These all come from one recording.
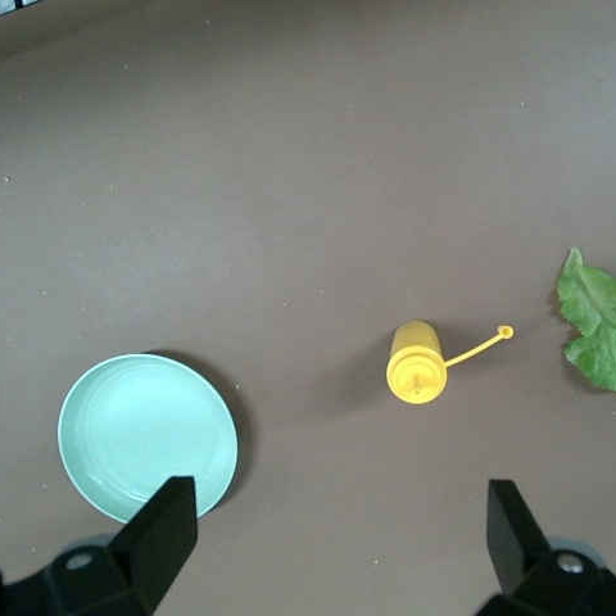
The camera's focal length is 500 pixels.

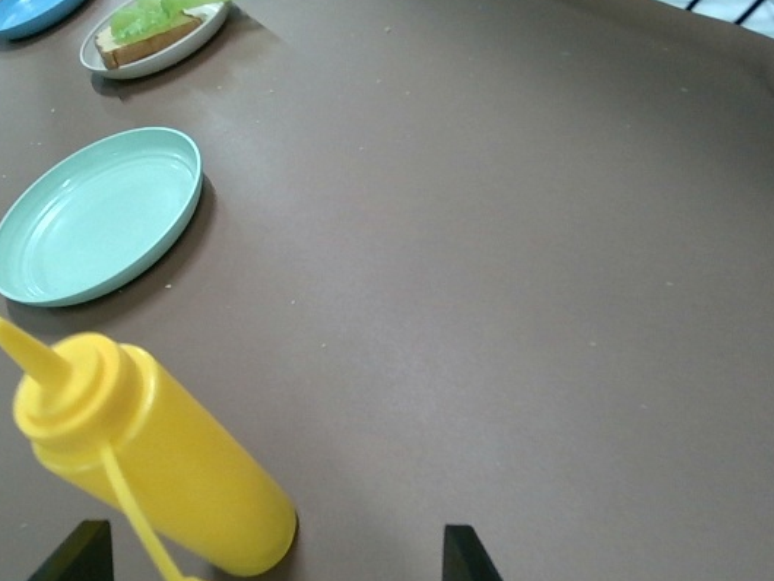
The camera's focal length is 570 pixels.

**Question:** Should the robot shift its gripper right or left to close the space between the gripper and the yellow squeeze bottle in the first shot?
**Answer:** right

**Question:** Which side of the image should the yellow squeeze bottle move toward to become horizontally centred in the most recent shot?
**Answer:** right

